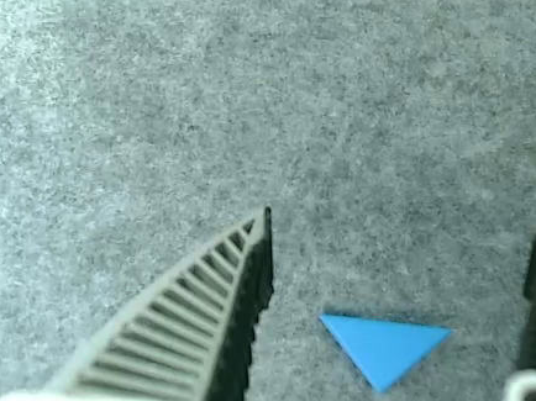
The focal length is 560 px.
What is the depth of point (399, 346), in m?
0.180
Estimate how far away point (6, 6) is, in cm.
18.5
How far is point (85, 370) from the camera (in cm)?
8.1
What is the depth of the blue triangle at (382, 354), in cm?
17.9
